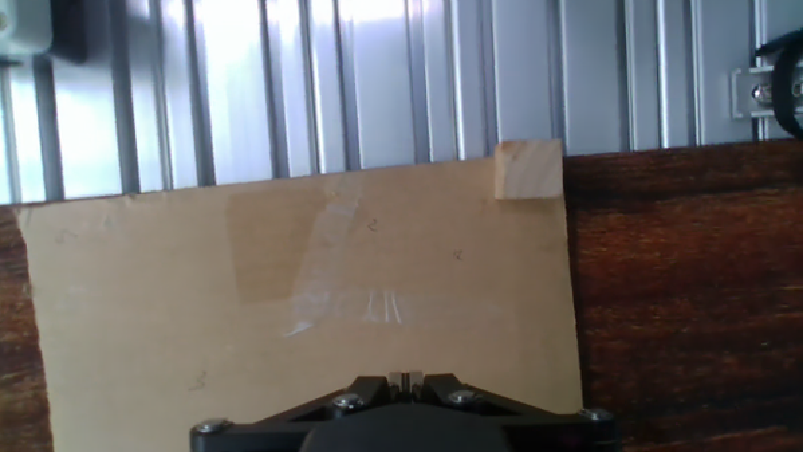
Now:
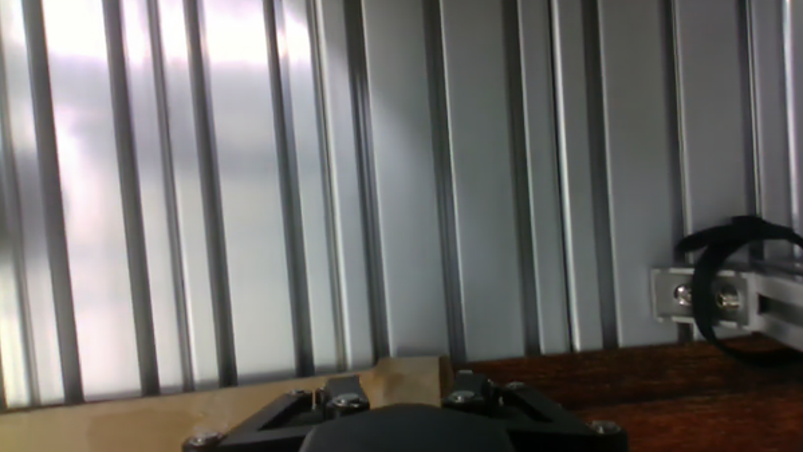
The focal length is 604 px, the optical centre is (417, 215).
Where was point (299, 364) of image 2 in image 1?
[417, 153]
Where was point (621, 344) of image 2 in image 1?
[703, 141]
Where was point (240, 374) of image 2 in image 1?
[364, 163]
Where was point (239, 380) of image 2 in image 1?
[363, 167]
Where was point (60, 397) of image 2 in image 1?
[193, 182]
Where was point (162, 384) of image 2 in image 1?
[292, 169]
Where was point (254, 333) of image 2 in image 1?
[376, 125]
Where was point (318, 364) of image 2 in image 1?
[434, 154]
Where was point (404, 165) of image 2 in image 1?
out of view
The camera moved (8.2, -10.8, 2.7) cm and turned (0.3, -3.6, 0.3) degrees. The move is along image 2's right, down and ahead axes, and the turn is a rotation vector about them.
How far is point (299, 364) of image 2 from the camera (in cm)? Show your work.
In image 1: (417, 153)
Lens distortion: small
Without the rotation = (417, 153) rotated by (-0.3, 3.6, -0.3) degrees = (455, 156)
Parallax in y = 156 - 364 = -208 px
Pixels from centre = 156 - 215 = -59 px
Depth = (focal length · move down - pixels from centre · move ahead) / parallax = (604 · (-10.8) - (-59) · 2.7) / (-208) = (-6523.2 - (-159.3)) / (-208) = -6363.9 / (-208) = 30.6 cm
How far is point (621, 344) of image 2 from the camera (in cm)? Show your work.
In image 1: (703, 141)
Lens distortion: small
Without the rotation = (703, 141) rotated by (-0.3, 3.6, -0.3) degrees = (750, 140)
Parallax in y = 140 - 344 = -204 px
Pixels from centre = 140 - 215 = -75 px
Depth = (focal length · move down - pixels from centre · move ahead) / parallax = (604 · (-10.8) - (-75) · 2.7) / (-204) = (-6523.2 - (-202.5)) / (-204) = -6320.7 / (-204) = 31.0 cm
